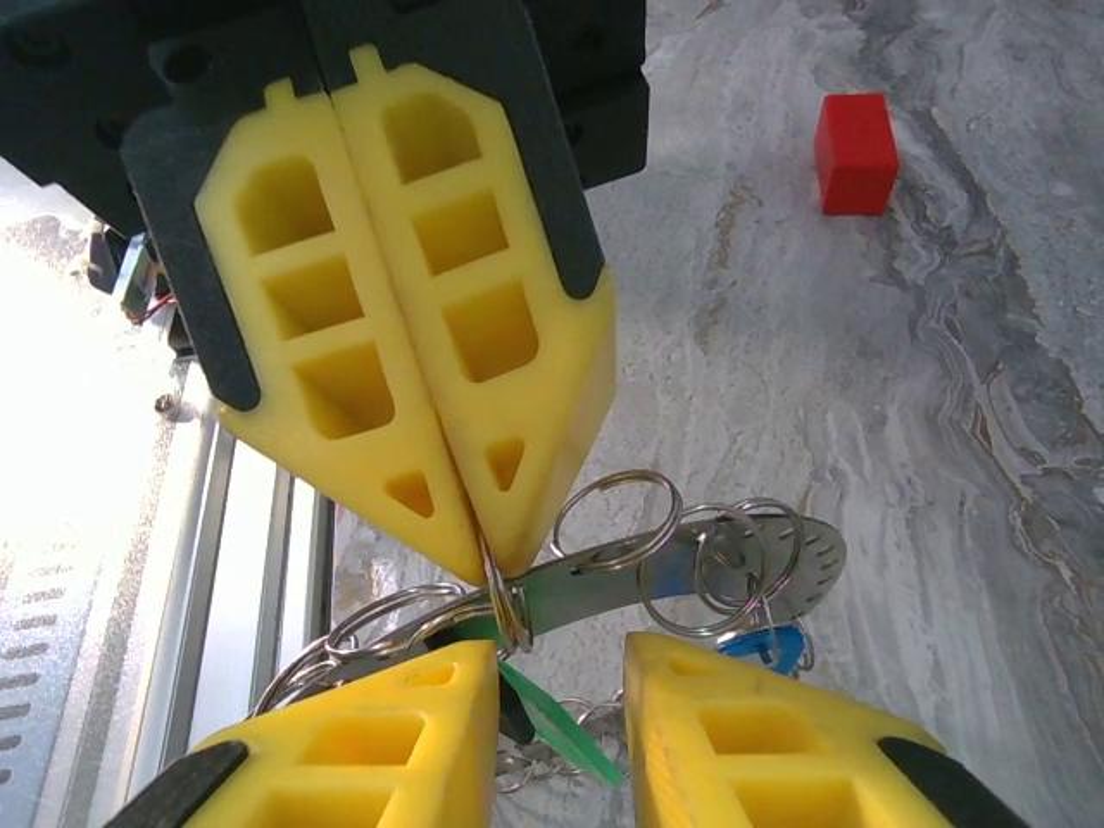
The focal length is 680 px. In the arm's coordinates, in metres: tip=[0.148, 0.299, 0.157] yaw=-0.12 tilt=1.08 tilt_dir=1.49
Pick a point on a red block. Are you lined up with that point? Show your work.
Red block: pixel (856, 147)
Going straight down, the gripper lands at: (601, 802)
Error right in the picture ≈ 0.138 m
Error up in the picture ≈ 0.264 m
Picture right, in the arm's axes = (cos(yaw), sin(yaw)) = (cos(-0.12), sin(-0.12)) = (0.993, -0.120)
Picture up, in the arm's axes = (-sin(yaw), cos(yaw)) = (0.120, 0.993)
Move = error right · picture right + error up · picture up = 0.138 · (0.993, -0.120) + 0.264 · (0.120, 0.993) = (0.169, 0.246) m
Target = tip + move = (0.148, 0.299) + (0.169, 0.246) = (0.317, 0.545) m
Length of the move = √(0.169² + 0.246²) = 0.298 m
Lined up (within 0.02 m)? 0.298 ≥ 0.02, so no
